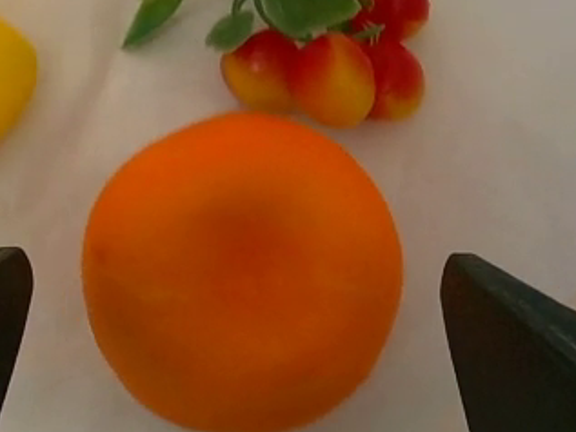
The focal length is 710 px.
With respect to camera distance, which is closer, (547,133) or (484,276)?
(484,276)

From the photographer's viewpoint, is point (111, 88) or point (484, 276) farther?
point (111, 88)

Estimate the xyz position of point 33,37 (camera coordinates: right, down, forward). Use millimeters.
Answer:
(-79, -56, 216)

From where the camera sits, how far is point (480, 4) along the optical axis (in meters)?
0.240

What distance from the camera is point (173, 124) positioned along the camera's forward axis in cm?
21.4

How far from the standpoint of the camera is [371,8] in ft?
0.700

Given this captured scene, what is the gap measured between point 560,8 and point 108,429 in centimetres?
19.9

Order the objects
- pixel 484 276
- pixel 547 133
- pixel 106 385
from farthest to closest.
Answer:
pixel 547 133 → pixel 106 385 → pixel 484 276

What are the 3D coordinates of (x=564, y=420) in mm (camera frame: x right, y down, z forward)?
(35, 26, 93)

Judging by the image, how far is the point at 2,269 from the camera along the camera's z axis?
0.444 feet

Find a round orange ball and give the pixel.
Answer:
(242, 227)

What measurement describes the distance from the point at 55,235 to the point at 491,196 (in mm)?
132

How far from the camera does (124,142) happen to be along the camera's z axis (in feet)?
0.694

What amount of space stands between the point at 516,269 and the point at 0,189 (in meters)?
0.156

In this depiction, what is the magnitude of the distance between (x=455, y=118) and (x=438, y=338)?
0.070 meters

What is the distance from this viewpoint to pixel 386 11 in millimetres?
215

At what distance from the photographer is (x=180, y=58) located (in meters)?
0.219

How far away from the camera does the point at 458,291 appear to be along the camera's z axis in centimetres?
14.0
